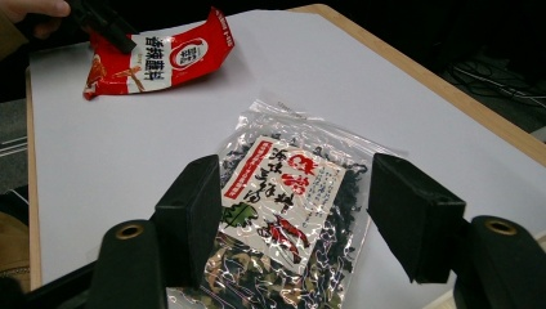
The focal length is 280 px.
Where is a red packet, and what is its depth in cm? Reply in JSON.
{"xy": [168, 61], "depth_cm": 42.6}
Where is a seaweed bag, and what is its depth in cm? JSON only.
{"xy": [296, 162], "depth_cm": 28.4}
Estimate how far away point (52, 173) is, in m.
0.29
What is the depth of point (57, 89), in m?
0.38
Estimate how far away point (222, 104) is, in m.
0.37
